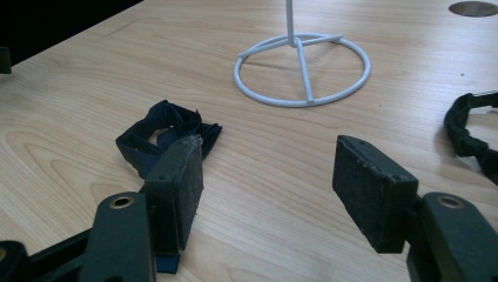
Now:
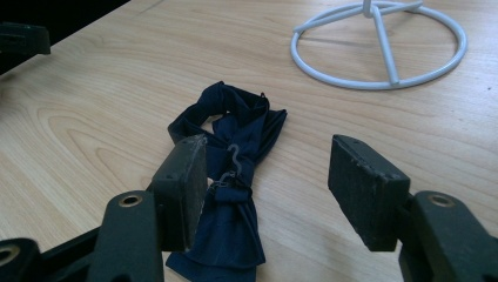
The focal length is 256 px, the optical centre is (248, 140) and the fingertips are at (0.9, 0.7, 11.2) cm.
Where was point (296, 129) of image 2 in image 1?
[229, 140]
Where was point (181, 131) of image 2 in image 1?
[129, 142]
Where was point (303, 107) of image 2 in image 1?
[237, 122]
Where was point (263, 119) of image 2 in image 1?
[194, 131]
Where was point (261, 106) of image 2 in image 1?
[195, 120]
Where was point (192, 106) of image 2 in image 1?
[140, 121]
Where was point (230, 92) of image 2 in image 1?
[172, 109]
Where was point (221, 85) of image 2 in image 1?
[164, 103]
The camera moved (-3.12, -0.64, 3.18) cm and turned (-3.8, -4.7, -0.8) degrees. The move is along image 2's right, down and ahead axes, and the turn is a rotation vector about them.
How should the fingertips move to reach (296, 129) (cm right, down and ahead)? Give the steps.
Match in image 1: (229, 140)
Lens distortion: small
Without the rotation = (229, 140) rotated by (3.8, 4.7, 0.8) degrees = (250, 123)
Disparity in x = 250 − 296 = -46 px
Pixels from centre = 250 − 248 = 2 px
Depth = (focal length × move right − pixels from centre × move ahead) / disparity = (256 × (-3.12) − 2 × 3.18) / (-46) = (-798.72 − 6.36) / (-46) = -805.08 / (-46) = 17.5 cm
Right of the camera = (x − centre x) × depth / focal length = (296 − 248) × 17.5 / 256 = 3.3 cm
Down from the camera = (y − centre y) × depth / focal length = (129 − 140) × 17.5 / 256 = -0.8 cm
Offset = (right, down, depth) − fingertips = (3.3, -0.8, 17.5) − (0.9, 0.7, 11.2) = (2.4, -1.5, 6.3) cm
Between the fingers? no
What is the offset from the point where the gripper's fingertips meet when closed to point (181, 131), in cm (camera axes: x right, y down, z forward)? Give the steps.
Match in image 1: (129, 142)
Lens distortion: small
Without the rotation = (129, 142) rotated by (3.8, 4.7, 0.8) degrees = (154, 124)
Disparity in x = 154 − 181 = -27 px
Pixels from centre = 154 − 248 = -94 px
Depth = (focal length × move right − pixels from centre × move ahead) / disparity = (256 × (-3.12) − (-94) × 3.18) / (-27) = (-798.72 − (-298.92)) / (-27) = -499.8 / (-27) = 18.5 cm
Right of the camera = (x − centre x) × depth / focal length = (181 − 248) × 18.5 / 256 = -4.8 cm
Down from the camera = (y − centre y) × depth / focal length = (131 − 140) × 18.5 / 256 = -0.7 cm
Offset = (right, down, depth) − fingertips = (-4.8, -0.7, 18.5) − (0.9, 0.7, 11.2) = (-5.7, -1.4, 7.3) cm
Between the fingers? no
